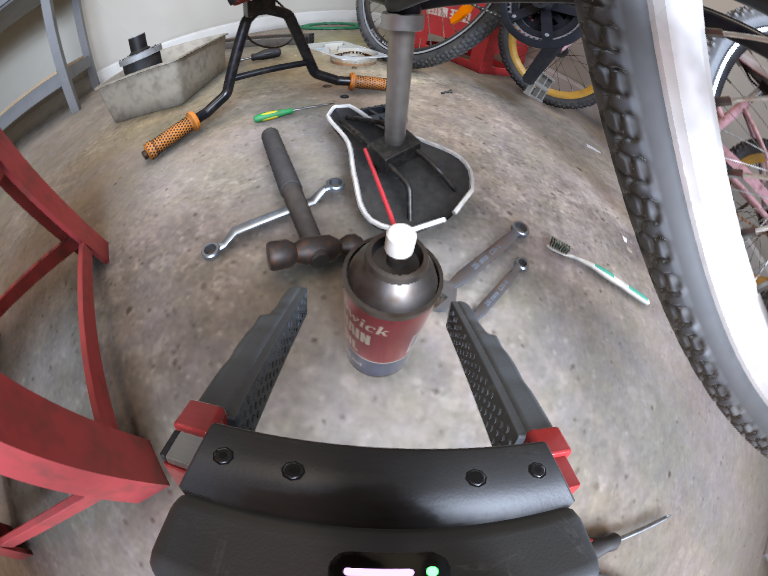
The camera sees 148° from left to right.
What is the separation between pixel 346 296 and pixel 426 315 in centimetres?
4.4

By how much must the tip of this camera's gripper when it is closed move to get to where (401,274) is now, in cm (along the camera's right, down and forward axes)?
(1.2, -1.8, -2.2)

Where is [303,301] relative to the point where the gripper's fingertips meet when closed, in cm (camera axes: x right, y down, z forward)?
(-3.9, -0.4, -1.6)

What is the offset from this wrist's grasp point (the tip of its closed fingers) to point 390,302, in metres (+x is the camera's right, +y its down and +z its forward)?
(0.006, -0.004, -0.026)

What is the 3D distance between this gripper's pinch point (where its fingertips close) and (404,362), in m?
0.073

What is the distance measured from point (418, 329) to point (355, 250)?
5.7 cm

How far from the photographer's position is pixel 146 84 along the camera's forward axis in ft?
1.405

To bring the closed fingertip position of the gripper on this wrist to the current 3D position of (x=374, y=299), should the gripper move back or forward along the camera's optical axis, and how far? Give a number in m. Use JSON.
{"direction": "back", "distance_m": 0.025}

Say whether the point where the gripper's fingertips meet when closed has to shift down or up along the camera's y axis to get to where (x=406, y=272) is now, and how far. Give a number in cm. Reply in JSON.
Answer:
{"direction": "up", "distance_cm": 1.9}

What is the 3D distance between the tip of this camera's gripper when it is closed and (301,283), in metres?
0.127

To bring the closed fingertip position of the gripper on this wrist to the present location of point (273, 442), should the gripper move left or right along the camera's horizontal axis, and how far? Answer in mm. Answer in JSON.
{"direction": "left", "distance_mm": 20}

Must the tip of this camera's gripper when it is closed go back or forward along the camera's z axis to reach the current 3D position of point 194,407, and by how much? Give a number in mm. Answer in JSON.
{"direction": "back", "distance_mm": 102}

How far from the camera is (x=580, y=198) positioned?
1.383 feet

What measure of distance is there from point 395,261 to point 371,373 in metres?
0.110

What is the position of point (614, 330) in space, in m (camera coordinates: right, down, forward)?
(0.272, 0.050, 0.276)

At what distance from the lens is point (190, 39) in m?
1.043

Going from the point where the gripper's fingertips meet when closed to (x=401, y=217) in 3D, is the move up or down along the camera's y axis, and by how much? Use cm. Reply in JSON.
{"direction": "up", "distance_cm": 8.5}

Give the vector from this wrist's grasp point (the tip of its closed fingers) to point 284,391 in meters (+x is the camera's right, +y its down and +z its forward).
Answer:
(-0.074, 0.069, 0.046)

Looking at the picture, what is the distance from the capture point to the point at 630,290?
0.303 metres

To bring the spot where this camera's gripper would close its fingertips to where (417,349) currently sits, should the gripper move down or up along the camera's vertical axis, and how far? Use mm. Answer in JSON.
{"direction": "down", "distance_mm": 40}
